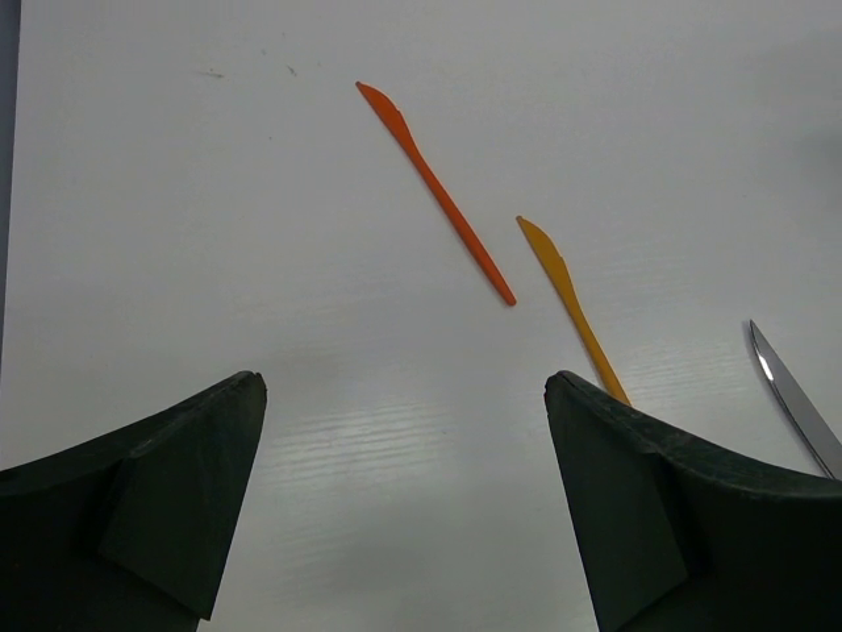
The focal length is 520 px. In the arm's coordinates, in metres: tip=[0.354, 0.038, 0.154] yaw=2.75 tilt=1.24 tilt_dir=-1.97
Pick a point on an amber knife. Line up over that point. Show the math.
Amber knife: pixel (570, 306)
Spot straight below the gripper: (410, 442)
Gap right in the picture ≈ 0.095 m
Gap up in the picture ≈ 0.081 m
Picture right, in the arm's axes = (cos(yaw), sin(yaw)) = (cos(2.75), sin(2.75)) = (-0.924, 0.382)
Picture up, in the arm's axes = (-sin(yaw), cos(yaw)) = (-0.382, -0.924)
Move = gap right × picture right + gap up × picture up = 0.095 × (-0.924, 0.382) + 0.081 × (-0.382, -0.924) = (-0.119, -0.039) m
Goal = tip + move = (0.354, 0.038) + (-0.119, -0.039) = (0.235, -0.001) m
Distance to move = √((-0.119)² + (-0.039)²) = 0.125 m
Lined up before moving (within 0.02 m)? 0.125 ≥ 0.02, so no
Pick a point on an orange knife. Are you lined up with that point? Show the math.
Orange knife: pixel (434, 191)
Spot straight below the gripper: (410, 442)
Gap right in the picture ≈ 0.015 m
Gap up in the picture ≈ 0.155 m
Picture right, in the arm's axes = (cos(yaw), sin(yaw)) = (cos(2.75), sin(2.75)) = (-0.924, 0.382)
Picture up, in the arm's axes = (-sin(yaw), cos(yaw)) = (-0.382, -0.924)
Move = gap right × picture right + gap up × picture up = 0.015 × (-0.924, 0.382) + 0.155 × (-0.382, -0.924) = (-0.073, -0.137) m
Goal = tip + move = (0.354, 0.038) + (-0.073, -0.137) = (0.281, -0.099) m
Distance to move = √((-0.073)² + (-0.137)²) = 0.155 m
Lined up (within 0.02 m)? 0.155 ≥ 0.02, so no
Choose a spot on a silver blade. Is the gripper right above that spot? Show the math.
Silver blade: pixel (792, 395)
Spot straight below the gripper: (410, 442)
Gap right in the picture ≈ 0.223 m
Gap up in the picture ≈ 0.026 m
Picture right, in the arm's axes = (cos(yaw), sin(yaw)) = (cos(2.75), sin(2.75)) = (-0.924, 0.382)
Picture up, in the arm's axes = (-sin(yaw), cos(yaw)) = (-0.382, -0.924)
Move = gap right × picture right + gap up × picture up = 0.223 × (-0.924, 0.382) + 0.026 × (-0.382, -0.924) = (-0.216, 0.061) m
Goal = tip + move = (0.354, 0.038) + (-0.216, 0.061) = (0.138, 0.099) m
Distance to move = √((-0.216)² + 0.061²) = 0.224 m
Lined up (within 0.02 m)? 0.224 ≥ 0.02, so no
